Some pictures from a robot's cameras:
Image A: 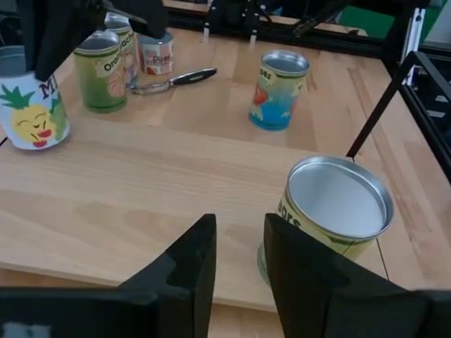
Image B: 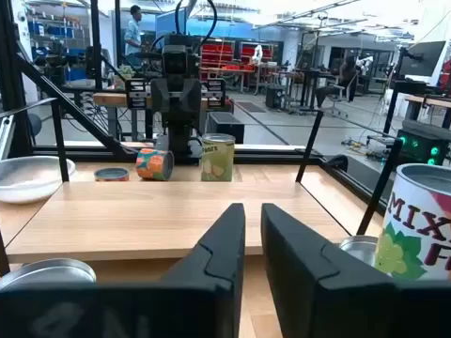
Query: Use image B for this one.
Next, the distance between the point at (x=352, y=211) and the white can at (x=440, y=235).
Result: approximately 39.5 cm
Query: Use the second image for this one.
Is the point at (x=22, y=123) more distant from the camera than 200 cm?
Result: no
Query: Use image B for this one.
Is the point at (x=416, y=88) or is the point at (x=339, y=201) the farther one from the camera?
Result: the point at (x=416, y=88)
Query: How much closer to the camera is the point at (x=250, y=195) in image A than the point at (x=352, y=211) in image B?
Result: 22.6 cm
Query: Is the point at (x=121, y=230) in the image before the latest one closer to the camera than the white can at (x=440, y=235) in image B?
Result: no
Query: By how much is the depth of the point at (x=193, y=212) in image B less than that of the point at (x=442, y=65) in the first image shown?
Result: 28.8 cm
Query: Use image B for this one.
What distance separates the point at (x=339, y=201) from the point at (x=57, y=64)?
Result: approximately 175.9 cm
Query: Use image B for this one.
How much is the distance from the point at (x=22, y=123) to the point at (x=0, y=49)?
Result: approximately 15.1 cm
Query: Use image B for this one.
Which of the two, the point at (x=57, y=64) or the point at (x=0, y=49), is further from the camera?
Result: the point at (x=57, y=64)
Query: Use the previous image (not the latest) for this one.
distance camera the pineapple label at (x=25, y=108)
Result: approximately 28.2 cm
